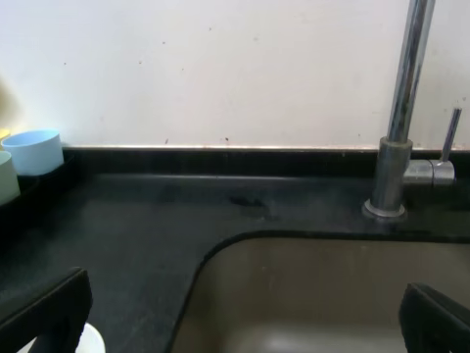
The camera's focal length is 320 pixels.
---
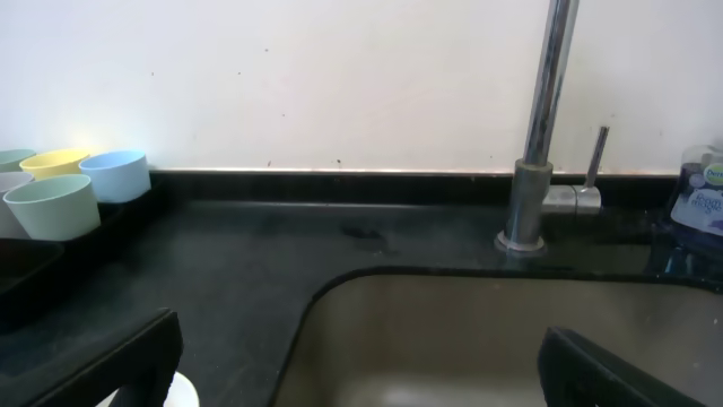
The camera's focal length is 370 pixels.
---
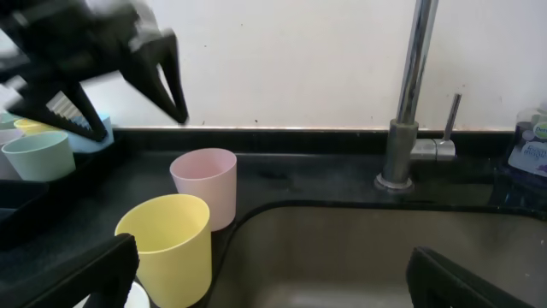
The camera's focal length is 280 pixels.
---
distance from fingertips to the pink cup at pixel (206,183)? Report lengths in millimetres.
220 millimetres
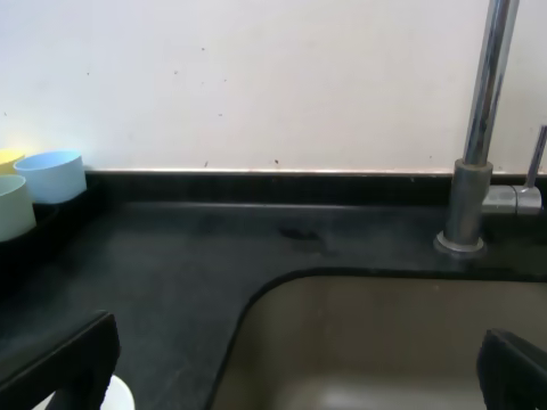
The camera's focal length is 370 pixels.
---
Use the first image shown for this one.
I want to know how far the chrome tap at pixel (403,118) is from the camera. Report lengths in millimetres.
392 millimetres
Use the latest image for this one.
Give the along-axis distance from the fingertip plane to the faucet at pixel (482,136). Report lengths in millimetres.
313 millimetres
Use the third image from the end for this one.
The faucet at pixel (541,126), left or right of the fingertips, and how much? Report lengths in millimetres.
170 millimetres to the right
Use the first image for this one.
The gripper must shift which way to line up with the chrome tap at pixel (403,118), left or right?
right
